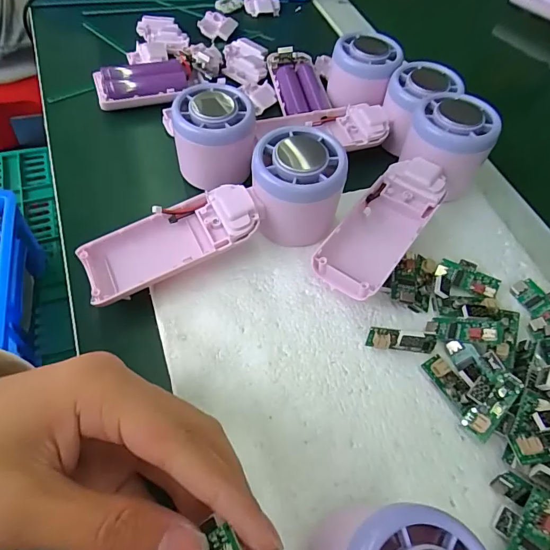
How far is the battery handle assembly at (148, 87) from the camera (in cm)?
36.0
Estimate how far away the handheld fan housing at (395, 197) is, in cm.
27.3
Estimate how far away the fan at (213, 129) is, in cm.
30.0
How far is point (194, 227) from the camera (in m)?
0.234
